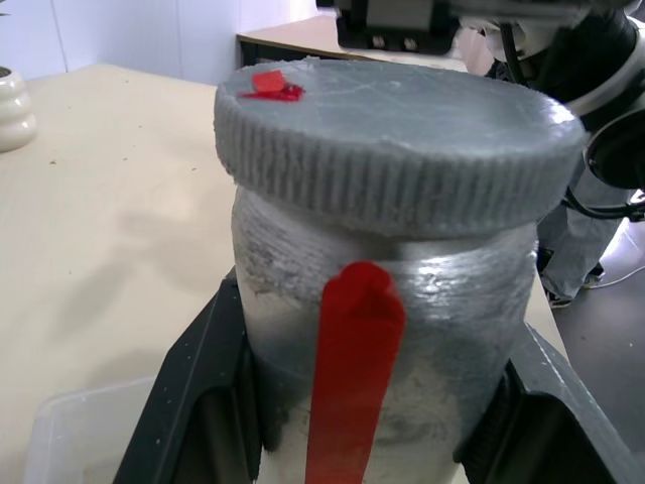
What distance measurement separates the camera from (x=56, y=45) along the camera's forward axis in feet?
2.284

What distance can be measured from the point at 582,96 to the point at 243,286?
24.6 cm

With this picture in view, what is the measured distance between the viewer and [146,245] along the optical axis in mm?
358

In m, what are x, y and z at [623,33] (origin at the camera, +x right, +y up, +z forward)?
(0.155, 0.108, 0.202)

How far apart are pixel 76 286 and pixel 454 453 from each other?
1.068 feet

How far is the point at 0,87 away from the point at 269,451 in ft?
1.802

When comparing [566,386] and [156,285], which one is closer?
[566,386]

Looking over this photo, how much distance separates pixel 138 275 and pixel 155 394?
29.6cm

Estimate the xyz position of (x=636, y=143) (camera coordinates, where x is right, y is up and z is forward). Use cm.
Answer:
(19.2, 6.1, 24.0)

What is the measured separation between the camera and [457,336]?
56 millimetres

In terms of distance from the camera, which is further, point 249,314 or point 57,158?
point 57,158

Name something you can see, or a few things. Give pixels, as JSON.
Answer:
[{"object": "grey ribbed lid", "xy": [393, 132]}]

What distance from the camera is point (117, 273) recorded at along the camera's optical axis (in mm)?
325

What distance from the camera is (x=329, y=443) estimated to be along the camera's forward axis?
0.200ft

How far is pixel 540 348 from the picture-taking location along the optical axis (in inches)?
2.61

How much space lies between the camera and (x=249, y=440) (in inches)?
2.54

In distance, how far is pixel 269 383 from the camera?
6.4 centimetres

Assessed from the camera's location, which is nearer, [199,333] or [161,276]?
[199,333]
